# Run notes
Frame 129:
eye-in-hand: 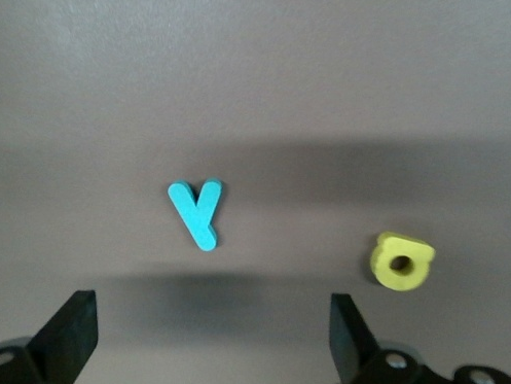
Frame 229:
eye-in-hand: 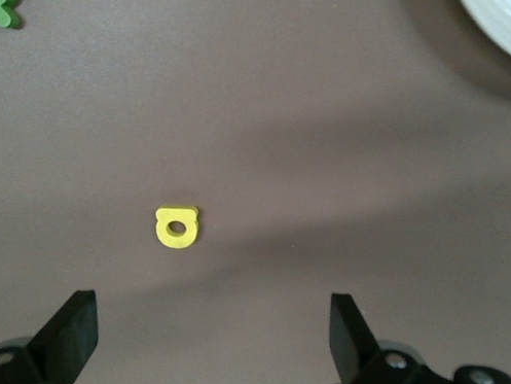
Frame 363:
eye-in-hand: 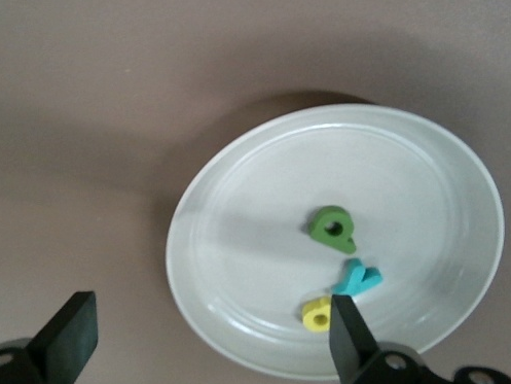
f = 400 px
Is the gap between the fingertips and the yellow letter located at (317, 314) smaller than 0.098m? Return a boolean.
False
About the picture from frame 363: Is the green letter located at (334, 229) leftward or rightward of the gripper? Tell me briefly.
Right, that's it.
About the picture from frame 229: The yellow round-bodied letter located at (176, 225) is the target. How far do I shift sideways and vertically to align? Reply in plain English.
0.029m left and 0.010m up to line up with the yellow round-bodied letter located at (176, 225).
